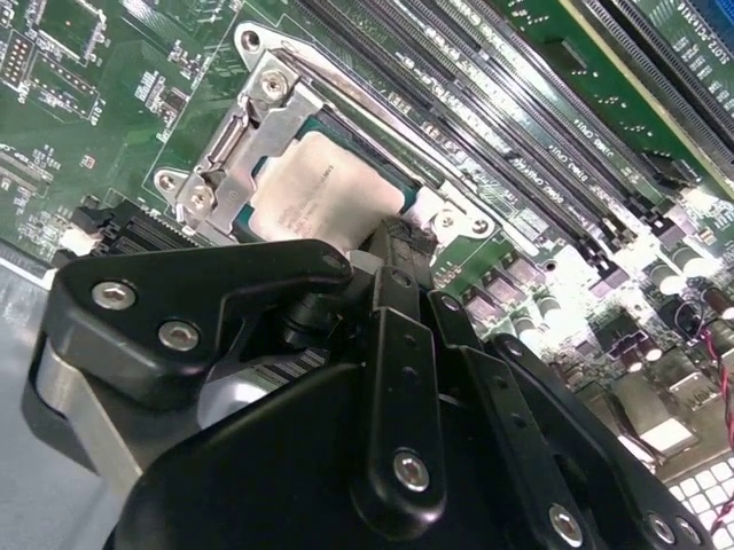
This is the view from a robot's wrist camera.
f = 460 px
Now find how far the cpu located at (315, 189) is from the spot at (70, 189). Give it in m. 0.090
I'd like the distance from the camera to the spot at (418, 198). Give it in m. 0.148
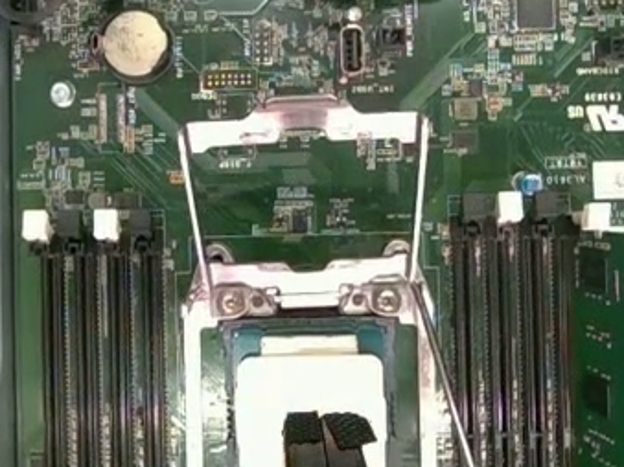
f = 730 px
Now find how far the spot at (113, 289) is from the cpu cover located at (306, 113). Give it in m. 0.079
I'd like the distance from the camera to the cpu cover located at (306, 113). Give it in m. 0.220
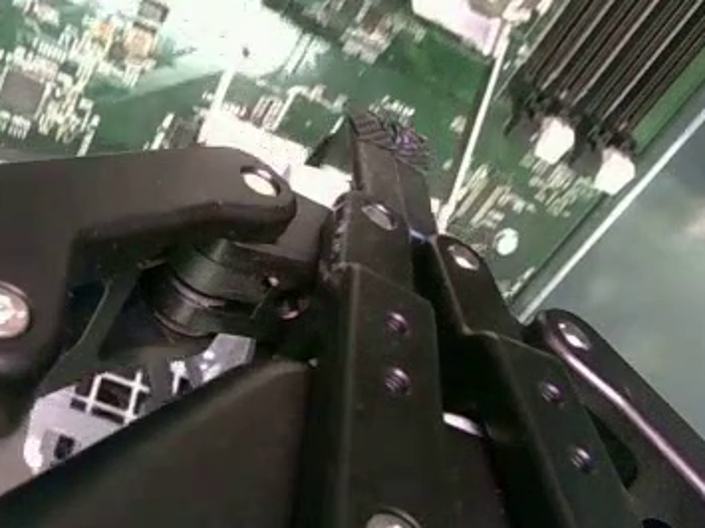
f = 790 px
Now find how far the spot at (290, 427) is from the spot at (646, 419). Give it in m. 0.054
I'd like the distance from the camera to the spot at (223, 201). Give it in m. 0.107
